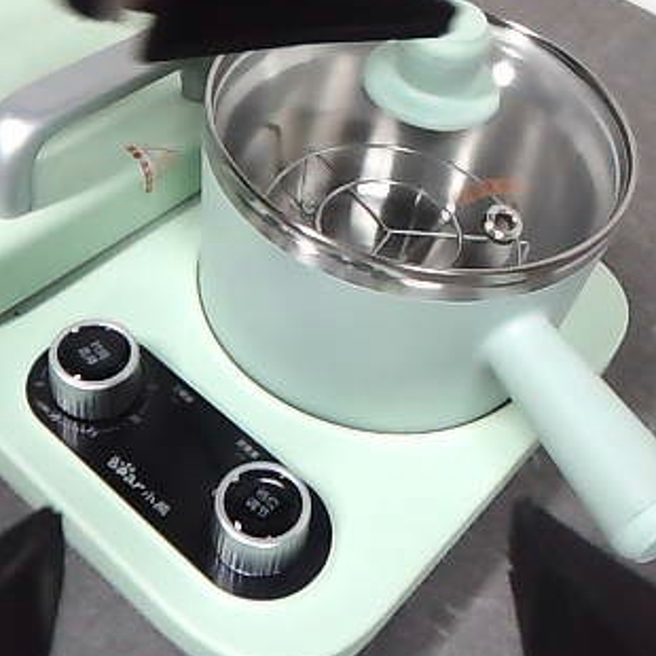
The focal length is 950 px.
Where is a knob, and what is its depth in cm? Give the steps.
Location: (261, 502)
Edge pixels: (262, 462), (262, 574)
Span in the image = 574 - 462 = 112 px
Physical span ~ 3.7 cm
Depth = focal length * physical span / span in the image = 950 * 3.7 / 112 = 31.4 cm
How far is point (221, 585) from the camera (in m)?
0.32
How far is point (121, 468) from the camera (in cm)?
34.0
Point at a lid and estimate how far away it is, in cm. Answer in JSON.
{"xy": [460, 164], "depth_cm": 39.0}
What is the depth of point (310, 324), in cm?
32.8
